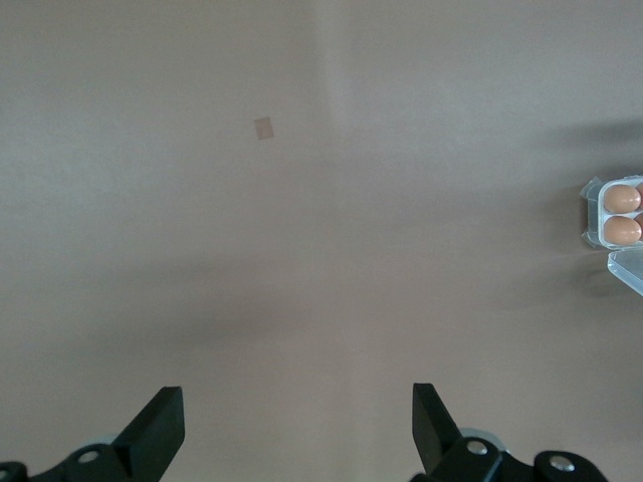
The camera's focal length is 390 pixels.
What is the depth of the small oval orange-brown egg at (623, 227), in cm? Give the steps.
Actual span ≈ 3.9 cm
Edges: (623, 217), (623, 244)
Span in the image = 244 − 217 = 27 px
Distance from the camera = focal length × actual span / span in the image = 390 × 3.9 / 27 = 56.3 cm
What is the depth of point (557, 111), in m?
0.56
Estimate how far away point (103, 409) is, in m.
0.62
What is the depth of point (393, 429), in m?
0.64
